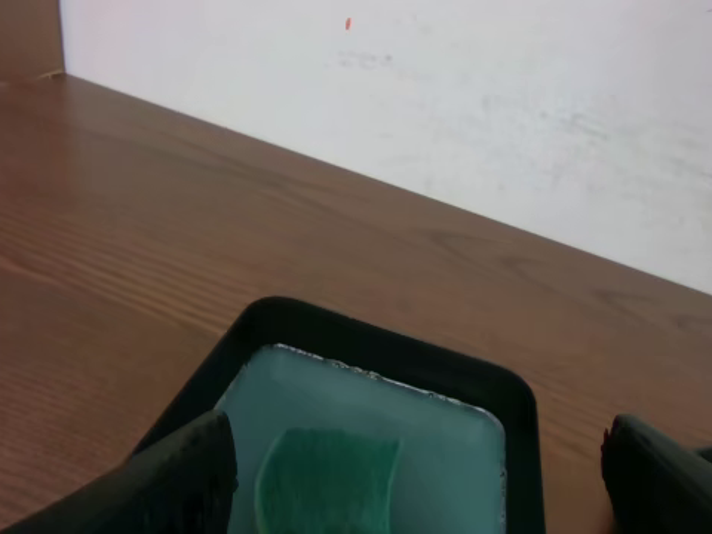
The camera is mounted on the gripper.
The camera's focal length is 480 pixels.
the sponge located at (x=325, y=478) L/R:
left
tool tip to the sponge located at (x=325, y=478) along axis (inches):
4
